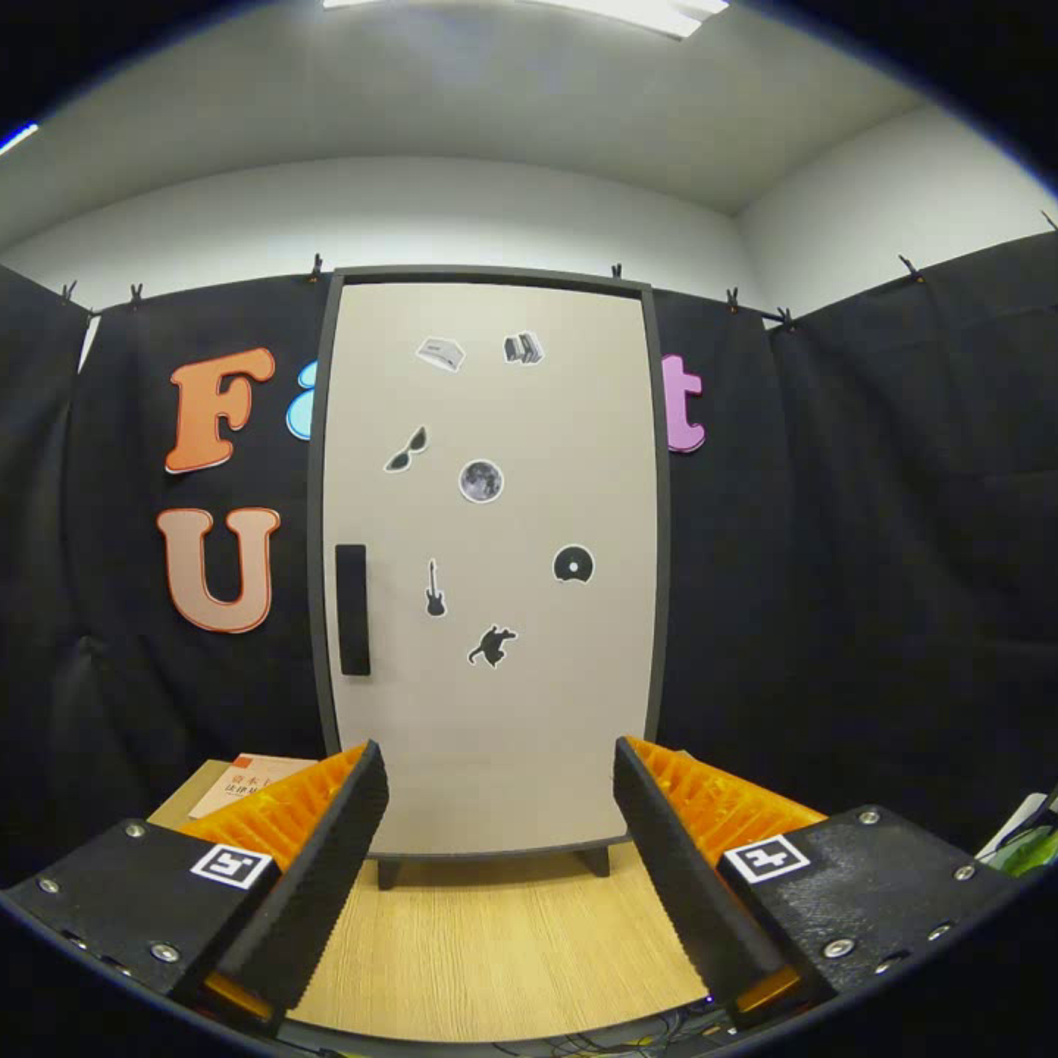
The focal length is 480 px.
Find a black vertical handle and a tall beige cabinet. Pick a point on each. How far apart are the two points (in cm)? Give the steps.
Black vertical handle: at (354, 610), depth ~ 43.9 cm
Tall beige cabinet: at (494, 559), depth ~ 46.0 cm
Difference across the image ~ 14.3 cm
Depth difference = 46.0 - 43.9 = 2.1 cm
Total distance = sqrt(difference across the image**2 + depth difference**2) = sqrt(14.3**2 + 2.1**2) = 14.5 cm
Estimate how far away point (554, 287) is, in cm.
45.5
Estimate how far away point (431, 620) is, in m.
0.456
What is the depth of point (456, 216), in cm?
102.6
